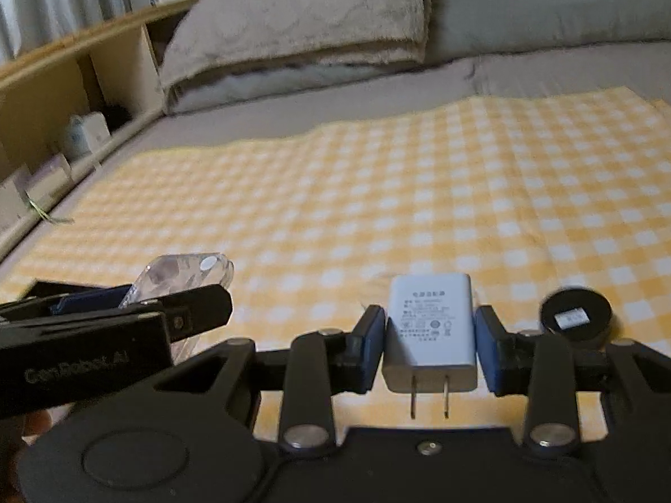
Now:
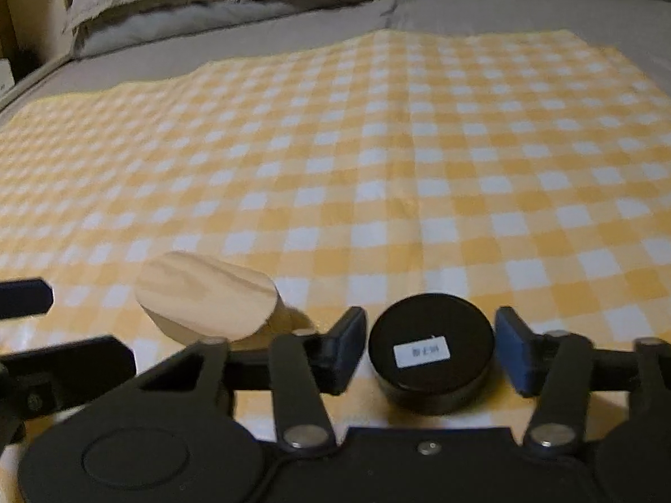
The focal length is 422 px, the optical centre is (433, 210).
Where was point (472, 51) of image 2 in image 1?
[553, 113]
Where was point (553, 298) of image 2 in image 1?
[639, 289]
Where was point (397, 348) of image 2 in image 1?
[556, 319]
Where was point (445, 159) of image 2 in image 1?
[554, 204]
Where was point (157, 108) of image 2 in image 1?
[288, 165]
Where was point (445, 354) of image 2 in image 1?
[584, 320]
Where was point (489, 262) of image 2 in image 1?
[597, 270]
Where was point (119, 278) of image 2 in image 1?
[319, 299]
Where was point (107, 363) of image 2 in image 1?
on the gripper
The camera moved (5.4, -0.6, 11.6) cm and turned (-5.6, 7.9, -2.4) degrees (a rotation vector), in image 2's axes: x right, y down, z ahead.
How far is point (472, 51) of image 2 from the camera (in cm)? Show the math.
Match in image 1: (553, 113)
Lens distortion: too large to triangulate
Estimated depth ≈ 47.0 cm
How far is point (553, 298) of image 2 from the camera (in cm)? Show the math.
Match in image 1: (639, 289)
Lens distortion: too large to triangulate
Estimated depth ≈ 18.9 cm
